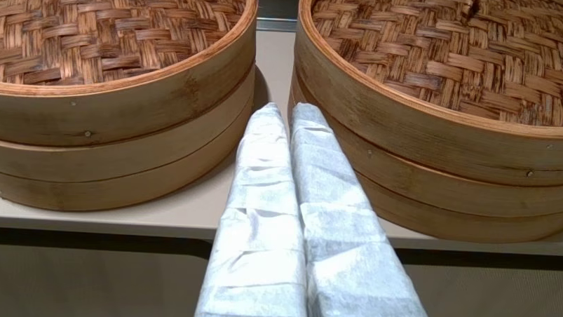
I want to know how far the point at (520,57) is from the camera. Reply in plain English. I'd say 36 cm.
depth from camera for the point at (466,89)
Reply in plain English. About 33 cm from the camera.
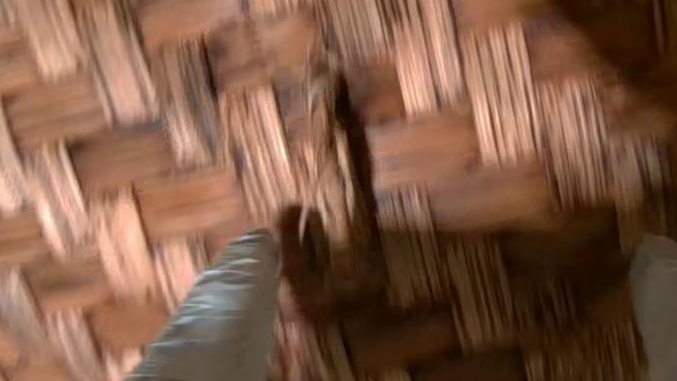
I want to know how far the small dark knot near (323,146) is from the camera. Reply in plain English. I'd say 14 cm.
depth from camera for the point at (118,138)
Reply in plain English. About 15 cm from the camera.
